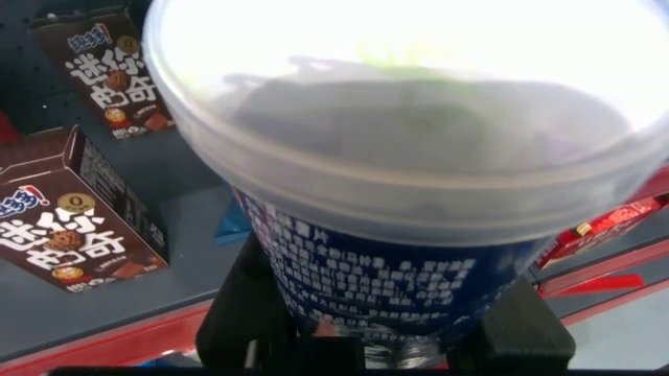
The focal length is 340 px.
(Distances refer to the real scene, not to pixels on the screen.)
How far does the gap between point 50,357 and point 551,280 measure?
851 millimetres

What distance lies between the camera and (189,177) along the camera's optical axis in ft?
1.307

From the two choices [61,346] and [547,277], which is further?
[547,277]

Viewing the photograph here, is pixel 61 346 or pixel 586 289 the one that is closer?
pixel 61 346

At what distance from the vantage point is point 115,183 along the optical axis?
0.265m

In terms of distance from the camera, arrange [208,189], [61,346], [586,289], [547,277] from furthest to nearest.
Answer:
1. [586,289]
2. [547,277]
3. [208,189]
4. [61,346]

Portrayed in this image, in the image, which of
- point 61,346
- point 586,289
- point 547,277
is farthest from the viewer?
point 586,289

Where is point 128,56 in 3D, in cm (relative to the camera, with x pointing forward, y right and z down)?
(36.3, -21.6, -13.8)

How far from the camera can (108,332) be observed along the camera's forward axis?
0.290m

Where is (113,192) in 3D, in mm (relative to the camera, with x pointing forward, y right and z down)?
(257, -164, 3)

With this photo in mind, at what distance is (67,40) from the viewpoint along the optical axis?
33.5 cm

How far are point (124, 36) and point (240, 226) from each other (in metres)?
0.225

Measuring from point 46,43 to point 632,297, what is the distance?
5.129ft

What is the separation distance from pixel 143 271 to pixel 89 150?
13.5 centimetres

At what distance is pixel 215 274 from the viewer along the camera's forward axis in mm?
325

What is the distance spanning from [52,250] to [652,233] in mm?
1089

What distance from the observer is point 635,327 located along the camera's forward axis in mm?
1130

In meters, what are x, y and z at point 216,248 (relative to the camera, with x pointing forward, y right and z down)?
(0.342, -0.115, 0.059)

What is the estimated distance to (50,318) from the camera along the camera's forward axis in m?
0.305

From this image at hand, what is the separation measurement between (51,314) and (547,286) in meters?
0.856

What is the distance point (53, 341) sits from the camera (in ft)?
0.966

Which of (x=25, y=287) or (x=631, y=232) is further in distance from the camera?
(x=631, y=232)

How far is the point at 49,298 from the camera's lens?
31.5 centimetres
